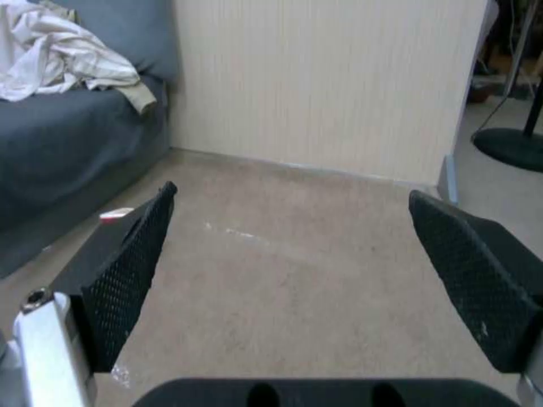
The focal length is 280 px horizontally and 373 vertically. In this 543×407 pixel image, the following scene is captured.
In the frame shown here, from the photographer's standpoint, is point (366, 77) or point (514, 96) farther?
point (514, 96)

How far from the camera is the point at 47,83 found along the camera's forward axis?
87.7 centimetres

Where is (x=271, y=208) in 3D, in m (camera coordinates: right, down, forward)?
(-0.003, 0.012, 0.959)

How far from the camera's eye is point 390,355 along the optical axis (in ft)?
1.86

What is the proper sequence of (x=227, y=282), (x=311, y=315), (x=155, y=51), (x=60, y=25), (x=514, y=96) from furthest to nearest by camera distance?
(x=514, y=96) > (x=155, y=51) > (x=60, y=25) > (x=227, y=282) > (x=311, y=315)

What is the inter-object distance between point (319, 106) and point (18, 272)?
1026 millimetres

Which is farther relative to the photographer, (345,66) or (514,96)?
(514,96)

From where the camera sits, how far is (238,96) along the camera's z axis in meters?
1.15

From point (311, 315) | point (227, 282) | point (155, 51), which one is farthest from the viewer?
point (155, 51)

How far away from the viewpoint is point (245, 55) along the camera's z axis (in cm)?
108.2

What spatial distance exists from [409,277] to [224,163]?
797mm

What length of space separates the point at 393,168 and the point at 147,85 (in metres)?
0.99

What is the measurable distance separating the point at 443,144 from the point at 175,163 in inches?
42.66

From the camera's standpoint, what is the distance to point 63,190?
780mm

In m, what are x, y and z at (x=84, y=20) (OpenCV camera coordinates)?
(-0.681, -0.501, 0.990)

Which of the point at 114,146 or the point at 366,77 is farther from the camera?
the point at 366,77

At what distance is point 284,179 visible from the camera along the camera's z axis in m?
1.11

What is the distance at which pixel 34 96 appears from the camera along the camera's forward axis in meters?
0.84

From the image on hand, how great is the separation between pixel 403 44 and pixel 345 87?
21.8cm

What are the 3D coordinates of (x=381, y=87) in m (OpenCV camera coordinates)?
(0.403, -0.324, 1.011)

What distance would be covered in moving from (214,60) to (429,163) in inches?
35.71

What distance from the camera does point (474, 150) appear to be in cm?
136.7

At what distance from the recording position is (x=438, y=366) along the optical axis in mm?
549
